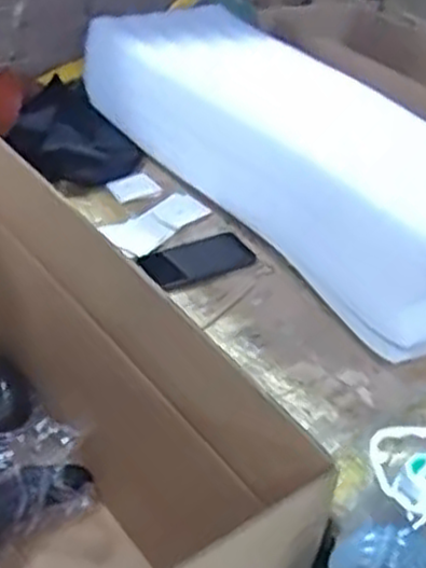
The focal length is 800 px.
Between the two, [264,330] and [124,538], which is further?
[124,538]

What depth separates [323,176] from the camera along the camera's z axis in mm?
1046

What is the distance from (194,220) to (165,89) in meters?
0.20

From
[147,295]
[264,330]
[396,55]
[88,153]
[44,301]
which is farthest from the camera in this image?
[396,55]

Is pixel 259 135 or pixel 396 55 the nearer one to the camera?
pixel 259 135

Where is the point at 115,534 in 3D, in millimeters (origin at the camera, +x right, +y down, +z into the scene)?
(-153, 394, 1246)

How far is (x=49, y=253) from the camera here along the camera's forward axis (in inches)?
44.10

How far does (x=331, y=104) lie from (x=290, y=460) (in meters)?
0.72

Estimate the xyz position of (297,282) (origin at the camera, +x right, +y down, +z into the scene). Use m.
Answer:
(0.118, -0.001, 1.115)

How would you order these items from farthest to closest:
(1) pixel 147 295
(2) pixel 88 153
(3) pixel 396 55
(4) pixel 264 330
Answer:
(3) pixel 396 55 → (2) pixel 88 153 → (4) pixel 264 330 → (1) pixel 147 295

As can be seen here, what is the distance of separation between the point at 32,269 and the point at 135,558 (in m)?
0.47

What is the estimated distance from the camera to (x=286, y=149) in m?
1.08

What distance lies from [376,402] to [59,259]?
0.46m

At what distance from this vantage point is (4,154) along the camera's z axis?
3.662 feet

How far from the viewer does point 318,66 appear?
1.32 meters

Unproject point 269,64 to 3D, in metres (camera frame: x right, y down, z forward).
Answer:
(0.095, -0.369, 1.373)

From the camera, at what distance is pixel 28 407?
1355mm

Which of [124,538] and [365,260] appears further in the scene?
[124,538]

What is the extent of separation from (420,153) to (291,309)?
340mm

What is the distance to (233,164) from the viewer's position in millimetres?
1145

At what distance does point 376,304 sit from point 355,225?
10.3cm

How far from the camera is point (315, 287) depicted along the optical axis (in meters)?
1.07

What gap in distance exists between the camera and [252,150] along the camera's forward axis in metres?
1.12
